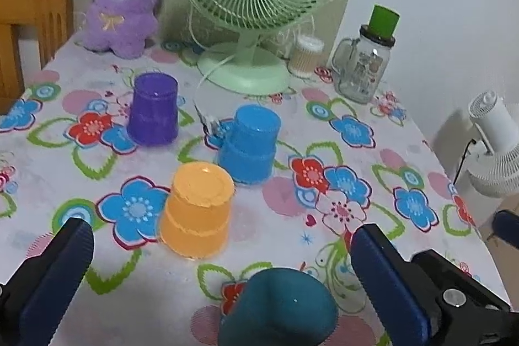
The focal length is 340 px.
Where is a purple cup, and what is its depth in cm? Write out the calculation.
Pixel: (153, 108)
Opposite edges: (152, 72), (152, 147)
Size in the image = 147 - 72 = 75 px
Actual size ≈ 9.3 cm
Depth = focal length * actual size / size in the image = 340 * 9.3 / 75 = 42.2 cm
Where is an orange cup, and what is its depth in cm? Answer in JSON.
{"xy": [196, 209], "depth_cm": 27.1}
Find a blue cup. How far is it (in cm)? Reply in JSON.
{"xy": [248, 142], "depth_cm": 37.2}
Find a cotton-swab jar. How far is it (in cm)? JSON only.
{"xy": [306, 57], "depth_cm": 63.9}
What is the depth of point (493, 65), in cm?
73.6
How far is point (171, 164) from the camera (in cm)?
41.0
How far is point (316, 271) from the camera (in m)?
0.319
